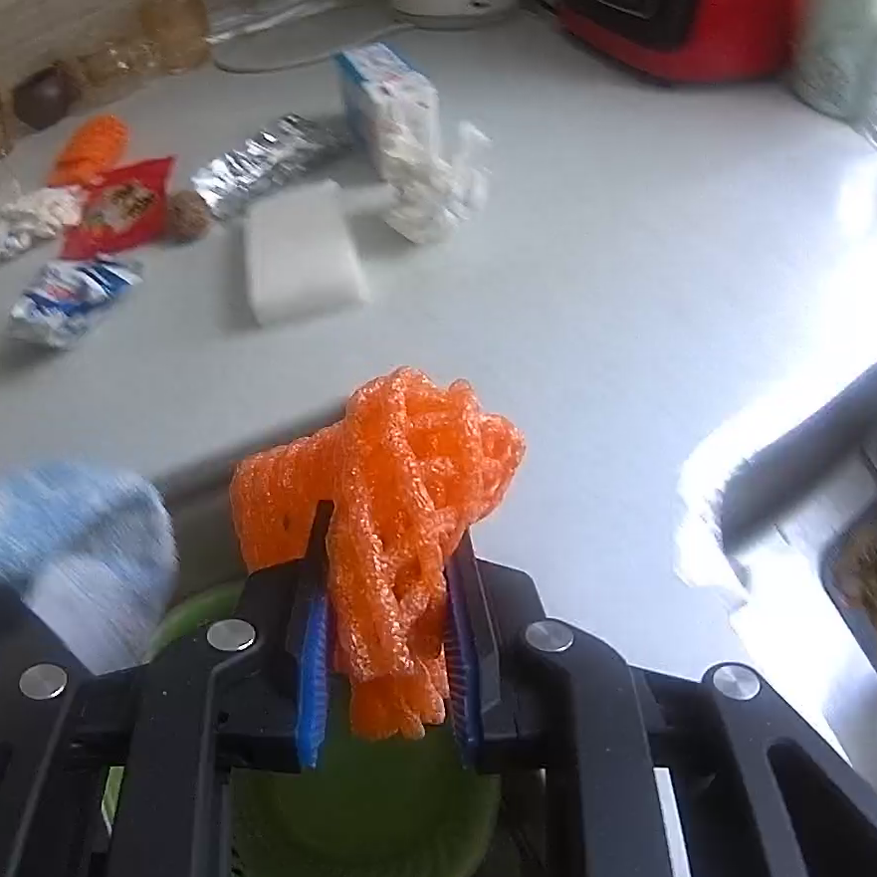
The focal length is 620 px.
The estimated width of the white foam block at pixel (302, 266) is 6 cm.
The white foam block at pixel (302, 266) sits 33 cm from the camera.
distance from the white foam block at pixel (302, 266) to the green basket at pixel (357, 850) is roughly 52 cm
